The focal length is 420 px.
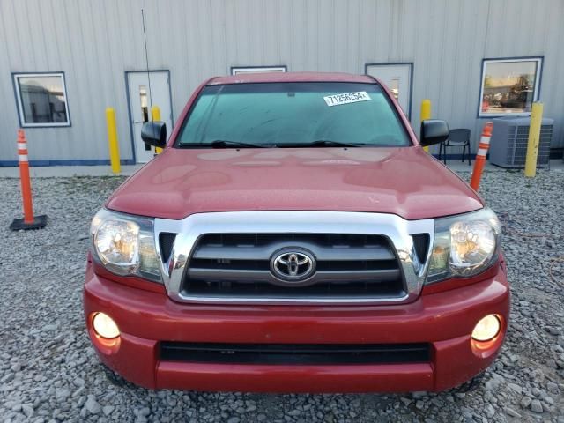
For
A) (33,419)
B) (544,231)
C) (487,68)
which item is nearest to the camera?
(33,419)

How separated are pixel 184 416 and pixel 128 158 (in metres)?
9.39

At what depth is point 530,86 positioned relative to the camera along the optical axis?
32.5ft

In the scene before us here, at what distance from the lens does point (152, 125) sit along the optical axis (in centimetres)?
316

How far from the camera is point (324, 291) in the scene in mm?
1689

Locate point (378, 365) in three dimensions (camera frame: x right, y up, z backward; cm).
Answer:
(38, -60, -164)

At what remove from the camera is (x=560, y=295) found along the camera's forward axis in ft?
11.2

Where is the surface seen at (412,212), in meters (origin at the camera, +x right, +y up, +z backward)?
(0.52, -0.01, -1.68)

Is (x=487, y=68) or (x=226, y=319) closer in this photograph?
(x=226, y=319)

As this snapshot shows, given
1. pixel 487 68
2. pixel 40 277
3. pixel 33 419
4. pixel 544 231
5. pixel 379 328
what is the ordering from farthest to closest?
1. pixel 487 68
2. pixel 544 231
3. pixel 40 277
4. pixel 33 419
5. pixel 379 328

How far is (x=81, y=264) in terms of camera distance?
4.21m

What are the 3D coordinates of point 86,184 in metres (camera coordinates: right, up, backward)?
(-3.85, 0.53, -8.29)

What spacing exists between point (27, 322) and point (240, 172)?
7.30ft

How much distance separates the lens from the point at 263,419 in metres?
2.13

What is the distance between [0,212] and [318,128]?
18.9 feet

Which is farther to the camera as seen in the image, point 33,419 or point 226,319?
point 33,419

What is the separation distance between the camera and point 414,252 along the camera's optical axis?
64.2 inches

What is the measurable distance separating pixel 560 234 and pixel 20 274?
581cm

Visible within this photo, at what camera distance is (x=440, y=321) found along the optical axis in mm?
1606

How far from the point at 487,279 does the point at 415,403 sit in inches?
33.8

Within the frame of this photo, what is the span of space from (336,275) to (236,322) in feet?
1.39

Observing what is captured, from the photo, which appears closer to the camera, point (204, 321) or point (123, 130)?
point (204, 321)

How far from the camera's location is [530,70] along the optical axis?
9.78 meters
